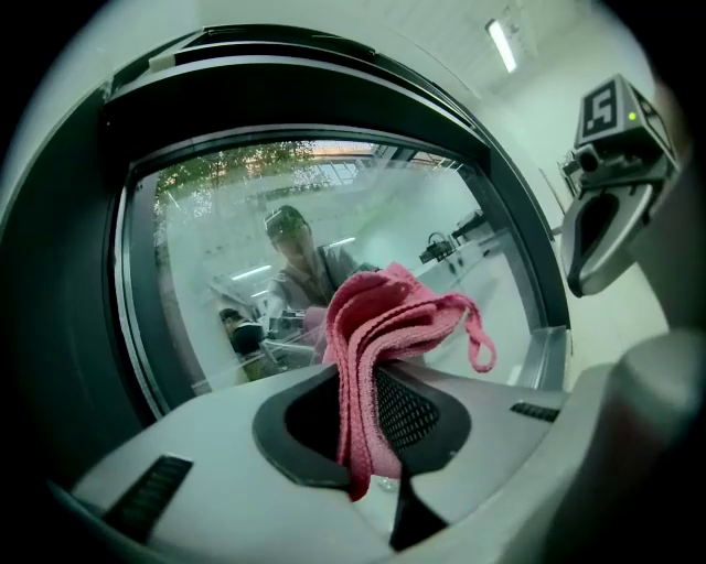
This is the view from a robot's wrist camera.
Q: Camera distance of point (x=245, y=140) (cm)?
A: 15.2 cm
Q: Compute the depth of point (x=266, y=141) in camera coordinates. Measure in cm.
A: 16.9 cm
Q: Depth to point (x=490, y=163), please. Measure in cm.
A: 43.2 cm
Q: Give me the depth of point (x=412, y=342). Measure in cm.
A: 9.6 cm
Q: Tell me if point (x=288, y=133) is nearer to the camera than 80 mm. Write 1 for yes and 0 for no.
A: 0
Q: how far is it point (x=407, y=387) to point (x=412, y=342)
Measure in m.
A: 0.036 m
